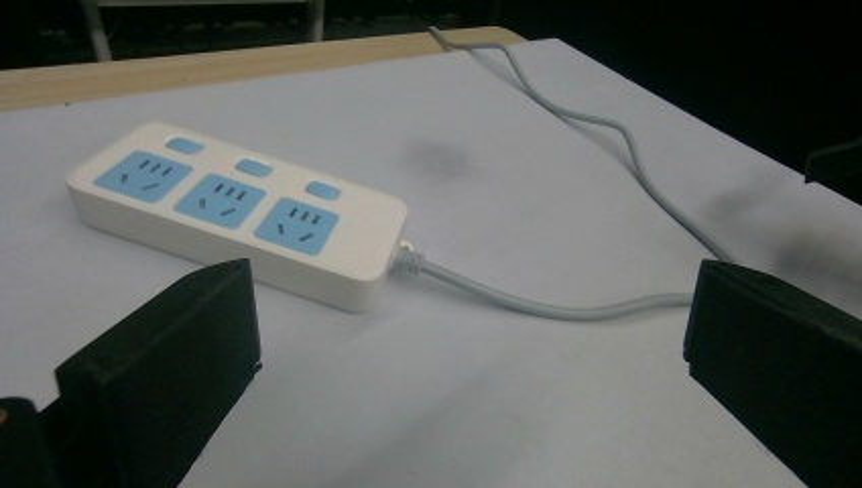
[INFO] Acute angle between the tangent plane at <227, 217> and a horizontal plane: 1 degree
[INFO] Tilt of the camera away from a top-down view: 46 degrees
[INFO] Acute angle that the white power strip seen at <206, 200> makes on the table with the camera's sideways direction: 12 degrees
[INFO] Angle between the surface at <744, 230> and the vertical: 90 degrees
